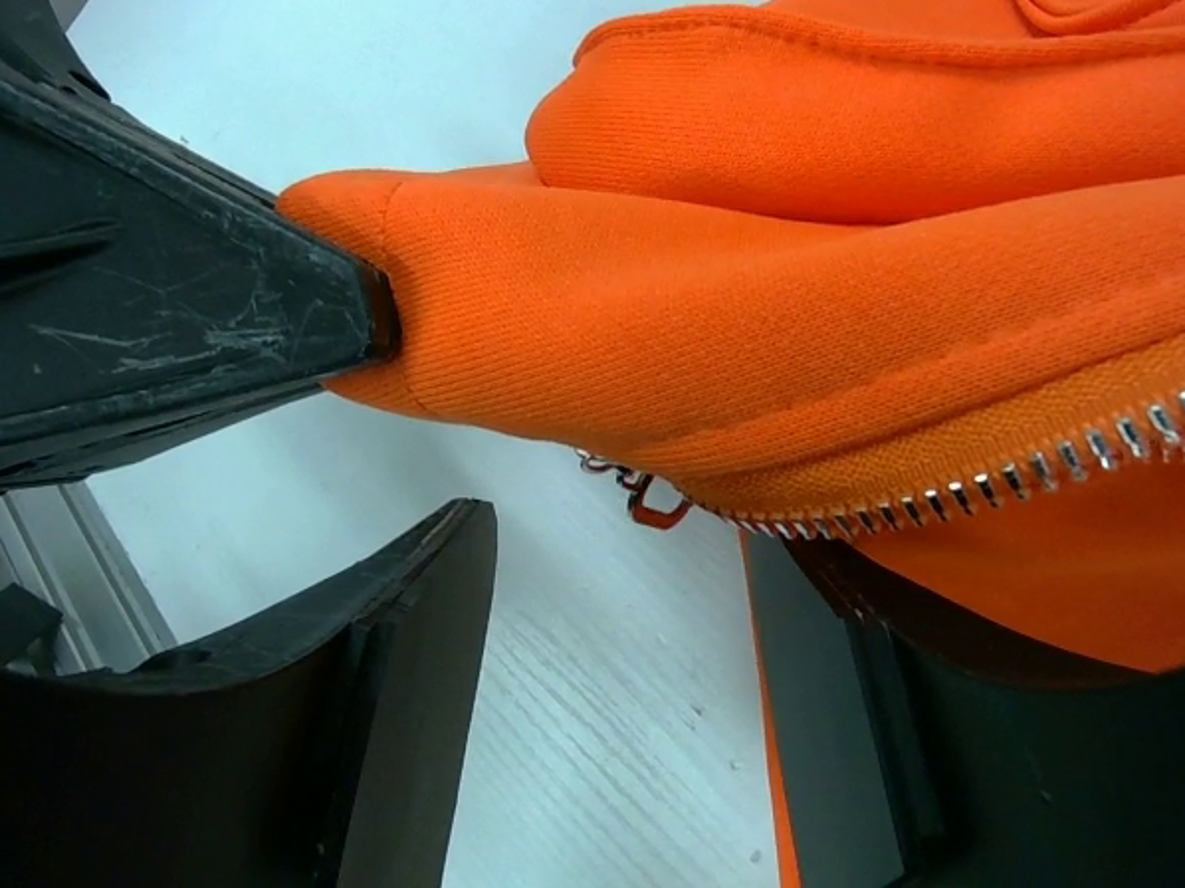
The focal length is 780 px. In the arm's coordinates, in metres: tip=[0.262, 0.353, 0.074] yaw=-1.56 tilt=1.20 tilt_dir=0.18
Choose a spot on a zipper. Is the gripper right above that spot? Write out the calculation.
Zipper: pixel (1128, 441)
Where the gripper would land: (723, 558)
Gap right in the image ≈ 0.077 m
Gap up in the image ≈ -0.005 m (measured in the arm's xy plane; from this camera angle, the point appears above the landing spot)
Image right, in the arm's axes = (cos(yaw), sin(yaw)) = (cos(-1.56), sin(-1.56)) = (0.011, -1.000)
Image up, in the arm's axes = (-sin(yaw), cos(yaw)) = (1.000, 0.011)
Move = gap right × image right + gap up × image up = 0.077 × (0.011, -1.000) + (-0.005) × (1.000, 0.011) = (-0.004, -0.077) m
Goal = tip + move = (0.262, 0.353) + (-0.004, -0.077) = (0.258, 0.276) m
Length of the move = √((-0.004)² + (-0.077)²) = 0.077 m
Lined up (within 0.02 m)? 0.077 ≥ 0.02, so no
